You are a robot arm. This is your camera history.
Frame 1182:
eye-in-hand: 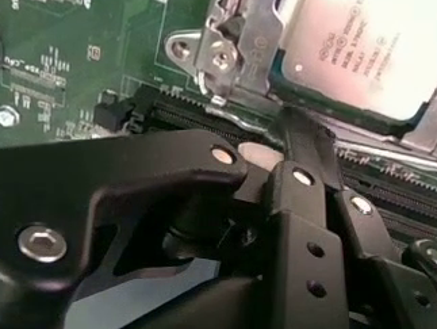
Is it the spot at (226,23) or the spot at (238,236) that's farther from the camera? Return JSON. {"estimate": "spot at (226,23)"}
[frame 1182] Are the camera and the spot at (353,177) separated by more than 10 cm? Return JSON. {"estimate": true}
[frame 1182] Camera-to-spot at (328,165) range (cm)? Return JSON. {"estimate_cm": 13.8}
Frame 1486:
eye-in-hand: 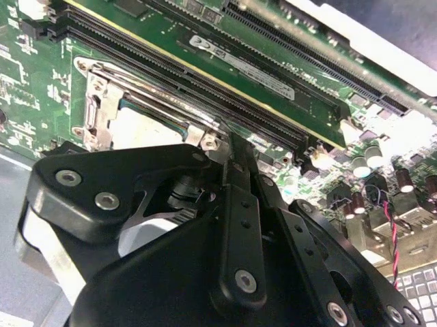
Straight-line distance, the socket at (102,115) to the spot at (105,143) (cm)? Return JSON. {"estimate_cm": 2.4}
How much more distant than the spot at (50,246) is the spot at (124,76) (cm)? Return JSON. {"estimate_cm": 7.4}
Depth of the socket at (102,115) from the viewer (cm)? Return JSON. {"estimate_cm": 16.3}
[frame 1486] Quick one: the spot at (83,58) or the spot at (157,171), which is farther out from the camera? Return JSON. {"estimate": "spot at (83,58)"}
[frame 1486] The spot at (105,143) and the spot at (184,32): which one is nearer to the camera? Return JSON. {"estimate": "spot at (184,32)"}
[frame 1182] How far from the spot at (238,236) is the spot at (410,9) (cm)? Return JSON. {"estimate_cm": 6.8}
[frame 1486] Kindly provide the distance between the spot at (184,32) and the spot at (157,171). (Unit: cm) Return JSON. {"estimate_cm": 5.8}
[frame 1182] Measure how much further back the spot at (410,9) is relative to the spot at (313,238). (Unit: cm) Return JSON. {"estimate_cm": 2.8}
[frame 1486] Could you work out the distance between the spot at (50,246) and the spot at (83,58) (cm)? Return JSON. {"estimate_cm": 11.0}
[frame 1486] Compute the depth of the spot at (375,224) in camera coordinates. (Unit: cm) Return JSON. {"estimate_cm": 16.6}
